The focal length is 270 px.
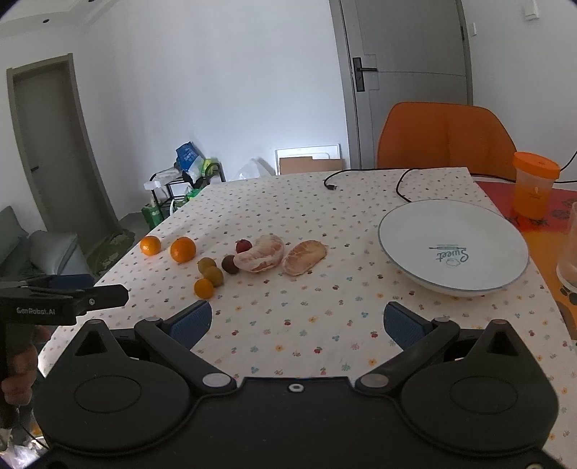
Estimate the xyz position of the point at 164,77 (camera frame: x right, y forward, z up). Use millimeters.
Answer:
(-1073, 1707, 1312)

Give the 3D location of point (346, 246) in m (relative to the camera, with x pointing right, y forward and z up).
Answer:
(0.070, 0.376, -0.010)

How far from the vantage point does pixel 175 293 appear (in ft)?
1.14

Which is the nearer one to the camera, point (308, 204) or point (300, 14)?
point (308, 204)

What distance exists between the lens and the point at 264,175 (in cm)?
181.7

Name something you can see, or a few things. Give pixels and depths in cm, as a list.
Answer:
- empty white bowl (455, 245): 32.9 cm

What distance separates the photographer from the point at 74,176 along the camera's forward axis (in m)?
1.89

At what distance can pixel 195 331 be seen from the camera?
0.11m

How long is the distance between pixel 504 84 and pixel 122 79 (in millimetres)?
2847

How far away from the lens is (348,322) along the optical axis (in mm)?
265

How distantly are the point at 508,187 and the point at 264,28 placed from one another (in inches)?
69.01

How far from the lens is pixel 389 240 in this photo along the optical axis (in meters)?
0.33

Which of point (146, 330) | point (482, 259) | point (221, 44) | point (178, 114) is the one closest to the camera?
point (146, 330)

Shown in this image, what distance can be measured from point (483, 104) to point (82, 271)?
105.44 inches

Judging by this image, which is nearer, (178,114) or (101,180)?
(178,114)

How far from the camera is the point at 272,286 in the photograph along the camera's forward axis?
0.33 meters

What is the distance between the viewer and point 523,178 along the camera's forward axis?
13.65 inches

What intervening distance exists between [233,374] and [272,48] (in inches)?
74.37
